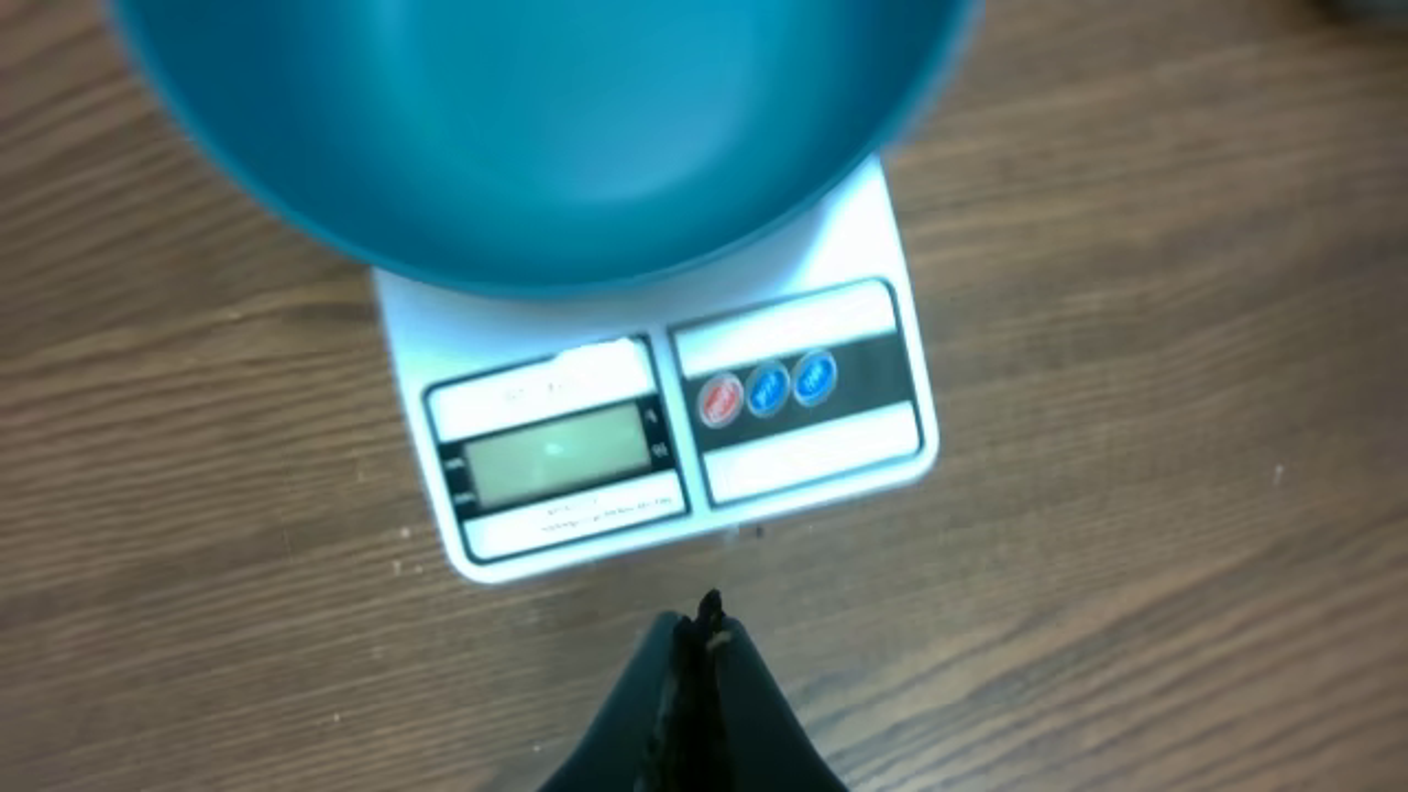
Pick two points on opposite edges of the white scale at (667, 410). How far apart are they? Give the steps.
Real size ≈ 15.2 cm
Edges: (412, 432), (915, 321)
Apparent size = sqrt((915 - 412)^2 + (432 - 321)^2) = 515 px
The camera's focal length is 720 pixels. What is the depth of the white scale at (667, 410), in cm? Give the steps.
Depth = focal length * real size / apparent size = 720 * 15.2 / 515 = 21.3 cm
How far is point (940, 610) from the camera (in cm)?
23.2
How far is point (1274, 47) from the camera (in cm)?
24.1
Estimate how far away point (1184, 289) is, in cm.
23.8
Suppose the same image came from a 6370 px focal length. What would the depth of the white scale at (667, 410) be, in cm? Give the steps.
Depth = focal length * real size / apparent size = 6370 * 15.2 / 515 = 188.0 cm
